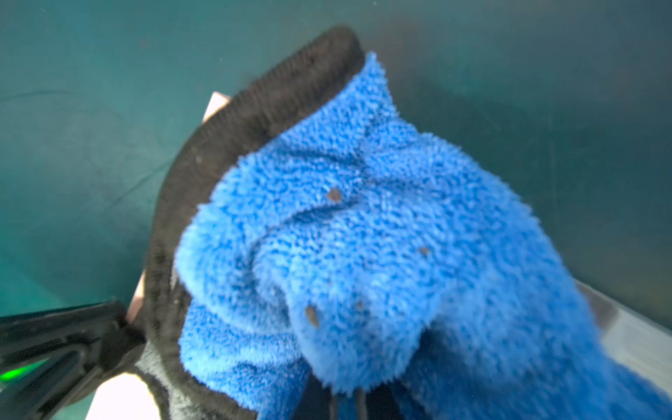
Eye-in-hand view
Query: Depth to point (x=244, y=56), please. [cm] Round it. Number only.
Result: 10
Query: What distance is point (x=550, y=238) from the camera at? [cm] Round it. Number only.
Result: 9
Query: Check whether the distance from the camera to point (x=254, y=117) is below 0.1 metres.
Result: Yes.
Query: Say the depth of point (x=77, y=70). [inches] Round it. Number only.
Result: 5
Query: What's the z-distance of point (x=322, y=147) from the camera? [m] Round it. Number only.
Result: 0.07
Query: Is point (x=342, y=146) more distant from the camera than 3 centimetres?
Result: Yes.
